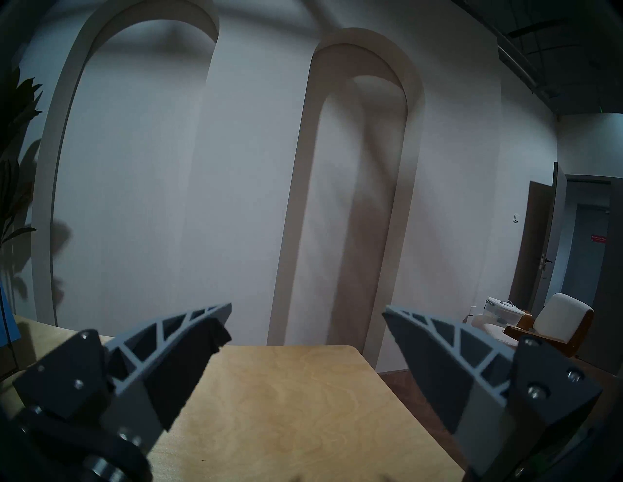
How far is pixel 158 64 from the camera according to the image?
108.9 cm

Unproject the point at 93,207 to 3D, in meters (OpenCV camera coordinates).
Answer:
(-1.160, -0.181, 1.105)

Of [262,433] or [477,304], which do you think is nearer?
[262,433]

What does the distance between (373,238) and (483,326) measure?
1.078 m

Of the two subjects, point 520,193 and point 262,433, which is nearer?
point 262,433

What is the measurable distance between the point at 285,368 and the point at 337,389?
91 millimetres

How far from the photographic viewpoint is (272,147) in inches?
46.37

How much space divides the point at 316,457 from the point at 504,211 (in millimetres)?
2785

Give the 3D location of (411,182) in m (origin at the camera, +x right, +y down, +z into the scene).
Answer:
(0.673, -0.383, 1.507)

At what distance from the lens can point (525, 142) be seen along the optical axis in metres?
2.152

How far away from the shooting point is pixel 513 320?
62.72 inches

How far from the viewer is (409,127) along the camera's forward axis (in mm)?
1556

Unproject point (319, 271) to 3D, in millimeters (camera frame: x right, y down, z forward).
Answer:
(76, 209, 1576)

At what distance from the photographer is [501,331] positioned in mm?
1486

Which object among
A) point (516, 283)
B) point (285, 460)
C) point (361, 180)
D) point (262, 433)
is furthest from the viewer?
point (516, 283)

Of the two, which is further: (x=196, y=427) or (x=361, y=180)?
(x=361, y=180)

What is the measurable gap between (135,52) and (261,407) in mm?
1722

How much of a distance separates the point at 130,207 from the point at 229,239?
0.580 m

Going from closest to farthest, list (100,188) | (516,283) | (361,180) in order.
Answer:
(100,188), (361,180), (516,283)

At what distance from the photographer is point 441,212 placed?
62.33 inches

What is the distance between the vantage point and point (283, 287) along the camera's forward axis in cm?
151.4

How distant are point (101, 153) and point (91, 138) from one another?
0.359 ft

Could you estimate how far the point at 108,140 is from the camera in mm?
1080
